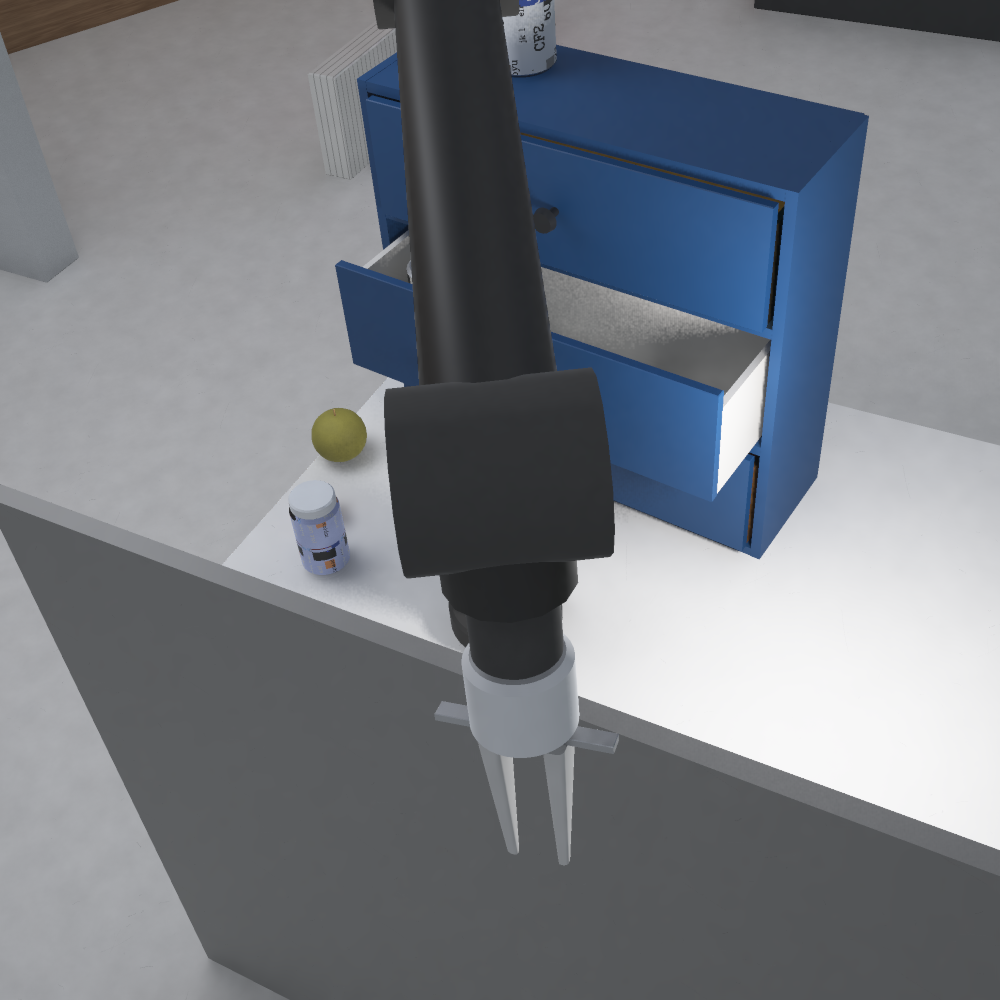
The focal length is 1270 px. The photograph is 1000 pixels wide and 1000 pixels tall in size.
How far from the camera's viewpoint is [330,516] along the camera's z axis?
1498mm

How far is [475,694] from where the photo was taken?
0.728 m

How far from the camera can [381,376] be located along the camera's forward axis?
2.825 meters

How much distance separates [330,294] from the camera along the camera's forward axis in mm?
3070

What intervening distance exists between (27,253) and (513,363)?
2794 millimetres

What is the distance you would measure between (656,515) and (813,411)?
227mm

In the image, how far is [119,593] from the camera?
3.973ft

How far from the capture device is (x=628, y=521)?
5.217 feet

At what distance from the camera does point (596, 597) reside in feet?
4.931

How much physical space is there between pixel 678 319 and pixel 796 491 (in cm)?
27.5

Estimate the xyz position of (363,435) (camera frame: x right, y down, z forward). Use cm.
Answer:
(-18.1, -8.5, 168.2)

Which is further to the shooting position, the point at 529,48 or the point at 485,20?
the point at 529,48

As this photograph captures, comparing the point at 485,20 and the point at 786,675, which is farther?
the point at 786,675

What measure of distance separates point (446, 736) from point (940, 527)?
757 millimetres

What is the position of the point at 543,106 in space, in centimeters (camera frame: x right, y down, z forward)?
(4.6, -41.6, 134.2)

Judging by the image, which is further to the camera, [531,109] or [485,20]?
[531,109]

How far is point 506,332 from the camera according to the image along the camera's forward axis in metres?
0.678
